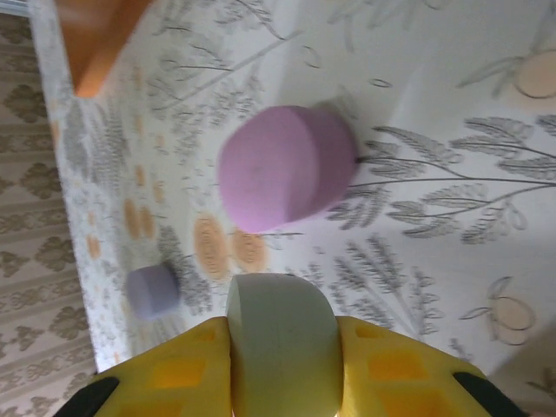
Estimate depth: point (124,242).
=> Approximately 35.2 centimeters.
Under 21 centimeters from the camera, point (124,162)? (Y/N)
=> N.
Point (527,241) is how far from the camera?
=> Approximately 8.4 centimeters.
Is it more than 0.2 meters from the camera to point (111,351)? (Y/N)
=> Y.
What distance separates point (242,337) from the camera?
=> Approximately 7.6 centimeters.
